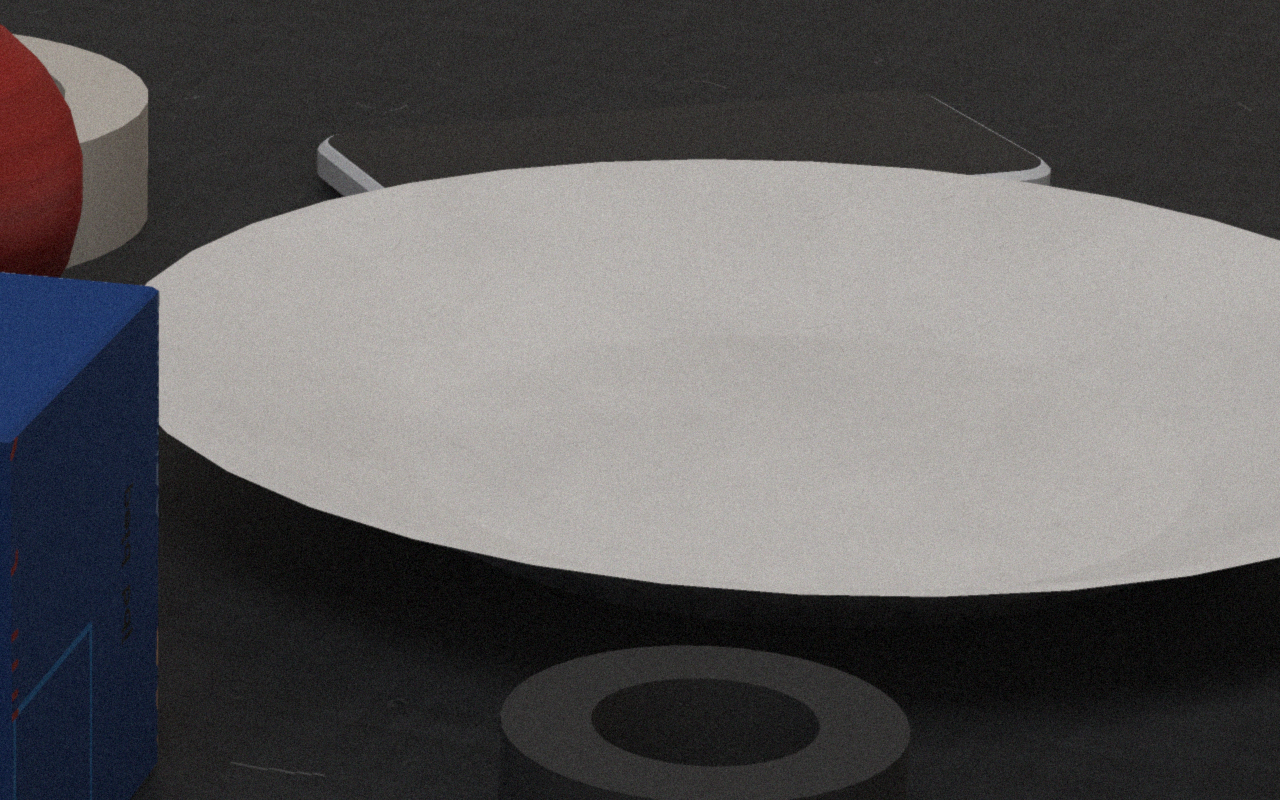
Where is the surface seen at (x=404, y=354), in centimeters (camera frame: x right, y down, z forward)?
(-4.2, -0.8, 85.8)

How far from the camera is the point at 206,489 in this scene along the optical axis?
0.812 meters

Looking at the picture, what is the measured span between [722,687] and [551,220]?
23.2 cm

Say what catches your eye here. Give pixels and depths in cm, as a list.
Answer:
- plate (751,383): 86.2 cm

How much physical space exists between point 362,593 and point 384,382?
8.5cm

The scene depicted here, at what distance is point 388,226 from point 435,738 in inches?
7.75

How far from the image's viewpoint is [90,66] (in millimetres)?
976

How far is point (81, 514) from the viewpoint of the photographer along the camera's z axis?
0.648 metres

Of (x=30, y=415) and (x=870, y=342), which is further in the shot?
(x=870, y=342)

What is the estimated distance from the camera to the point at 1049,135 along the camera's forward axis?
1.043 metres

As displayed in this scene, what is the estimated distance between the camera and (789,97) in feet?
3.493

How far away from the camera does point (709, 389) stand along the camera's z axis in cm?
85.8

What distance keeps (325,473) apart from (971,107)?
311 millimetres

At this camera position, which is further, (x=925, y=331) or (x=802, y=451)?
(x=925, y=331)

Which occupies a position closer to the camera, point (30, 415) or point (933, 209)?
point (30, 415)

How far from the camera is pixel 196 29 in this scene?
1102mm

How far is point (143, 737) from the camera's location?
2.264 ft

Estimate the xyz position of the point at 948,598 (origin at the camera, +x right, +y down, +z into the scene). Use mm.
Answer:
(46, 30, 719)
